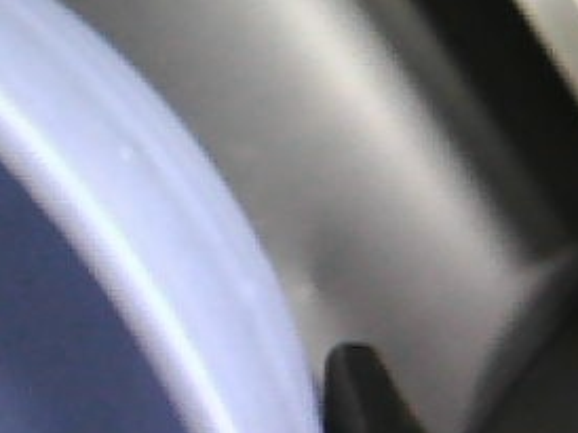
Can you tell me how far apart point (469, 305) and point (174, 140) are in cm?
23.4

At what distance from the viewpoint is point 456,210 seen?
321 millimetres

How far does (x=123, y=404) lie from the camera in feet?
0.49

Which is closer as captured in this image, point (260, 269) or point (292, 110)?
point (260, 269)

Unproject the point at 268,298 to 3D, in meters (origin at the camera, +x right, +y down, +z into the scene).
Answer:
(-0.002, 0.008, 0.106)

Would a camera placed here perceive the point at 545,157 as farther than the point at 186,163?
Yes

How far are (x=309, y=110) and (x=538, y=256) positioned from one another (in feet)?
0.30

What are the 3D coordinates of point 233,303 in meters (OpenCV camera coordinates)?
(-0.005, 0.007, 0.091)

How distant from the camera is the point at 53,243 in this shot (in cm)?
14.8

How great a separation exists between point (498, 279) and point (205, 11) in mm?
126

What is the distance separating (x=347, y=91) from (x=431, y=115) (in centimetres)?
2.8

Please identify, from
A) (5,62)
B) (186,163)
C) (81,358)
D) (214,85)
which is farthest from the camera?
(214,85)

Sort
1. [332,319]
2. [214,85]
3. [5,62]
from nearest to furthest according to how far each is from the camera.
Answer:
[5,62] < [214,85] < [332,319]

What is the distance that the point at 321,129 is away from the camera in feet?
0.99

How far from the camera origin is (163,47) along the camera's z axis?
0.28 meters

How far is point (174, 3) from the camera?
0.28 meters

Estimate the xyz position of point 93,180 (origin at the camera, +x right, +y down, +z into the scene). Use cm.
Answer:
(-1.4, -0.3, 7.6)

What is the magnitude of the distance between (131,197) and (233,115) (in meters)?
0.21

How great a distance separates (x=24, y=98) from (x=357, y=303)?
24.7cm

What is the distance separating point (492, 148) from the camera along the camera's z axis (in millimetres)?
318

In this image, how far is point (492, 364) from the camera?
0.33 m

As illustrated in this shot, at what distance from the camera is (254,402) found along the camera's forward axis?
8.3 centimetres
